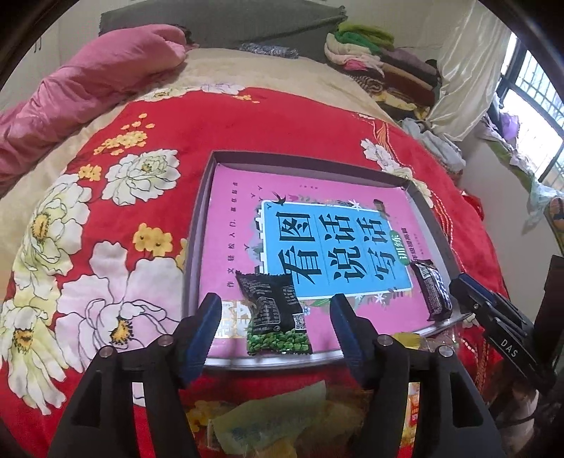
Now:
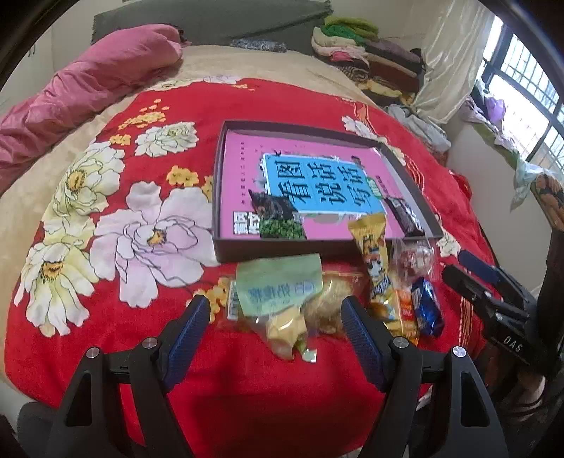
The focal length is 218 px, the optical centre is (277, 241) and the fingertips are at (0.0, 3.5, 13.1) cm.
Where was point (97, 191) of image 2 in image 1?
[60, 247]
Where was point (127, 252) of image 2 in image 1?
[89, 348]
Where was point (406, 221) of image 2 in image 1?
[435, 299]
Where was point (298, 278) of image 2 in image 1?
[293, 411]
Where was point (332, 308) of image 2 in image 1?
[331, 434]
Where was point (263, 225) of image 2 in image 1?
[252, 339]
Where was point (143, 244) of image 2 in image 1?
[106, 340]
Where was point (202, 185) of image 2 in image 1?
[177, 255]
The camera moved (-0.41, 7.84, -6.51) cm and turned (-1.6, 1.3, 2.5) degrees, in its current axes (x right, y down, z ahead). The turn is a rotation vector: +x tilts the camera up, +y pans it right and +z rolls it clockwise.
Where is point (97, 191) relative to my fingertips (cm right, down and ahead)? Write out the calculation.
Match in image 1: (60, 247)
Lens distortion: too large to triangulate
Depth by eye ≈ 20.8 cm
Right of the camera ≈ -23.6 cm
Down from the camera ≈ -6.6 cm
From the fingertips = (right, down, depth) − fingertips = (-23.6, -6.6, 20.8) − (0.0, 3.5, 13.1) = (-23.6, -10.1, 7.7) cm
Would the fingertips close on that exact spot? no
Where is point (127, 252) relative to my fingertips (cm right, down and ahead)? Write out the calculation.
Match in image 1: (89, 348)
Lens distortion: too large to triangulate
Depth by eye ≈ 17.2 cm
Right of the camera ≈ -14.3 cm
Down from the camera ≈ 1.1 cm
From the fingertips = (right, down, depth) − fingertips = (-14.3, 1.1, 17.2) − (0.0, 3.5, 13.1) = (-14.3, -2.4, 4.1) cm
Would the fingertips close on that exact spot? no
